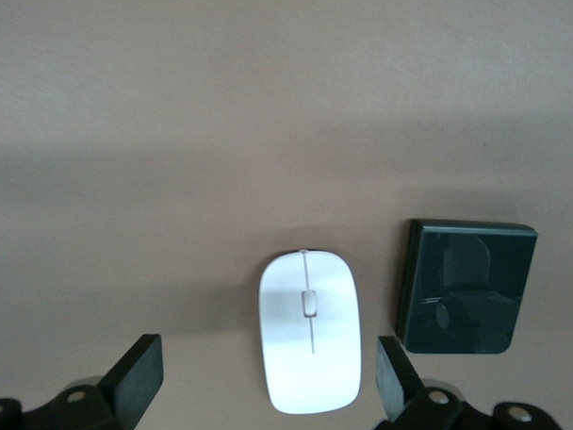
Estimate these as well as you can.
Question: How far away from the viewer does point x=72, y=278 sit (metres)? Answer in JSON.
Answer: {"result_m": 0.21}

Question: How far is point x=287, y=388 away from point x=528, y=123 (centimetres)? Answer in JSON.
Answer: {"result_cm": 21}

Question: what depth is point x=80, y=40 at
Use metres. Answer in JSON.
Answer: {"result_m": 0.18}

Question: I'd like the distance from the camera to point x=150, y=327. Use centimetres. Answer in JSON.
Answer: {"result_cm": 22}

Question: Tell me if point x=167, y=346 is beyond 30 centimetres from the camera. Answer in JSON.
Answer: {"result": false}

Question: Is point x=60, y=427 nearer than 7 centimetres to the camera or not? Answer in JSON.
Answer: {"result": false}

